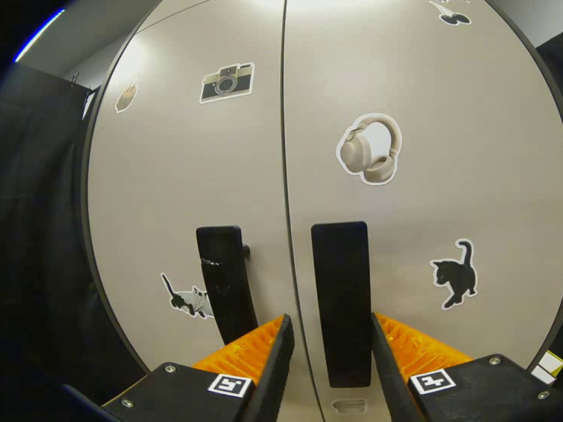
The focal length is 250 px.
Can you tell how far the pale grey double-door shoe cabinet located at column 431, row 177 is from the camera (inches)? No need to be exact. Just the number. 6
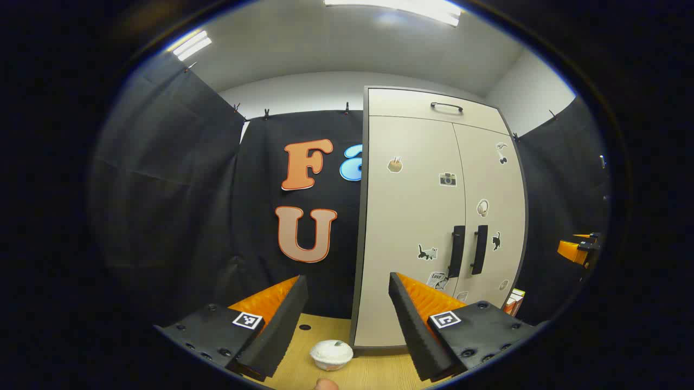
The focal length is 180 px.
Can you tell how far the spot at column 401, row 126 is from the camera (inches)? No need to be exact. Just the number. 17
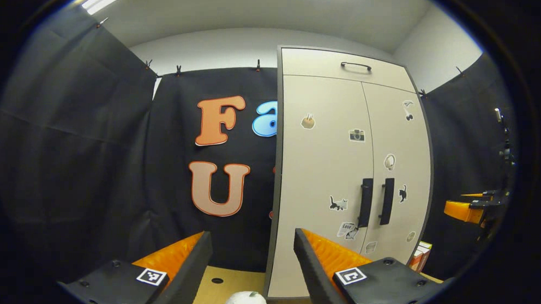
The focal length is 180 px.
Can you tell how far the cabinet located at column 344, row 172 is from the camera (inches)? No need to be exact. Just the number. 17
